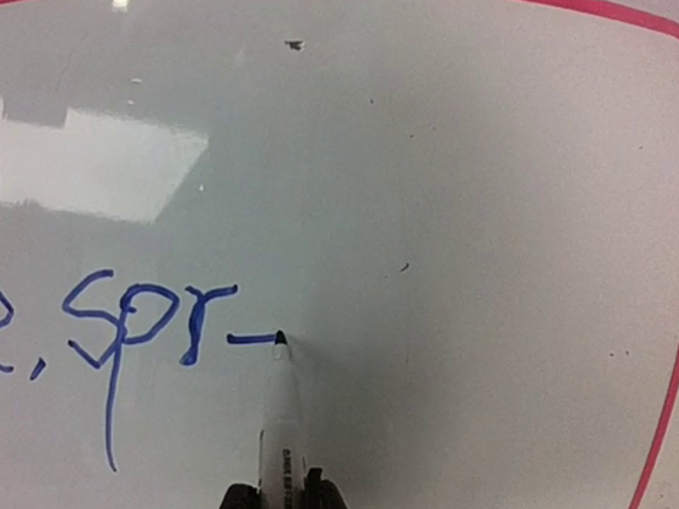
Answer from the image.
1. Depth estimate for the spot at column 281, row 498, please.
Somewhere near 0.085 metres.
2. Which is at less depth: the spot at column 656, row 70 or the spot at column 29, row 213?
The spot at column 29, row 213 is closest.
3. Could you estimate how much farther the spot at column 536, row 443 is from the camera than the spot at column 102, row 326?
0.035 metres farther.
4. Compared with the spot at column 663, row 492, is the spot at column 119, row 337 closer to the camera? Reply YES or NO.
YES.
5. What is the Euclidean distance between the spot at column 656, row 70 and the spot at column 29, row 213?
Around 0.207 metres.
